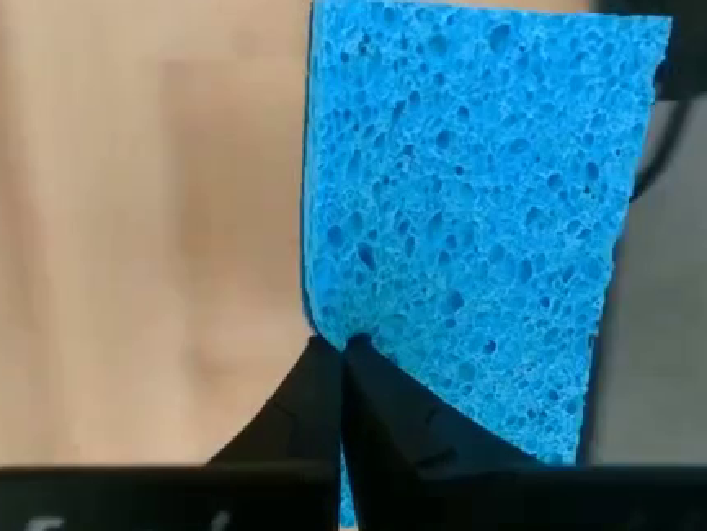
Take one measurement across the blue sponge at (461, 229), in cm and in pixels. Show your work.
Actual span ≈ 6.5 cm
Endpoints: (303, 219), (614, 240)
Span in pixels = √((614 − 303)² + (240 − 219)²) = 312 px
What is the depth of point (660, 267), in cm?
21.4
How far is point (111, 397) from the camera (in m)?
0.191
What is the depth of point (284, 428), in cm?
6.7
